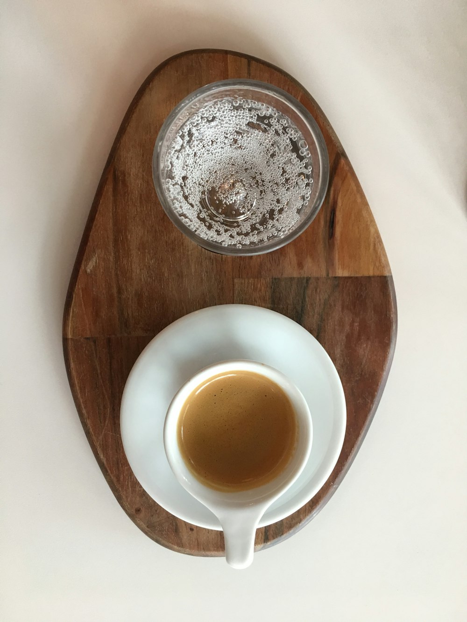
> The white ceramic cup located at (242, 502): how long (inches)?
3.6 inches
> open gripper how much for the white saucer located at (210, 349) (inches)?
4.1 inches
> Estimate the distance from the camera to the espresso located at (237, 430). In inches, please.
11.3 inches
> Confirm or deny: the clear glass located at (241, 166) is wider than 2 inches.
yes
> Estimate the actual length of the wooden tray located at (194, 277). In inches, please.
9.7 inches
> How wide should I open the fingers to get around the white ceramic cup located at (242, 502) (inches)?
2.3 inches
> Test: the wooden tray located at (194, 277) width greater than 2.6 inches?
yes
